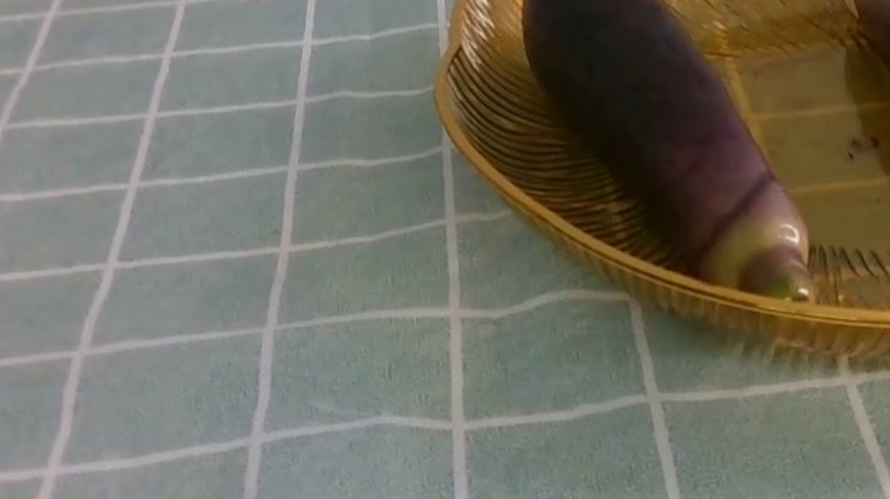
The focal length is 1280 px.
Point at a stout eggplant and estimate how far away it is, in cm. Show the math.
Location: (628, 77)
Edge pixels: (621, 179), (726, 92)
Size in the image = sqrt((726 - 621)**2 + (179 - 92)**2) = 136 px
Real size ~ 3.7 cm
Distance = focal length * real size / size in the image = 1280 * 3.7 / 136 = 34.8 cm
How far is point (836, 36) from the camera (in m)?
0.43
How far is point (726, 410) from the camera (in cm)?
30.5
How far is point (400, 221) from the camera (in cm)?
36.9
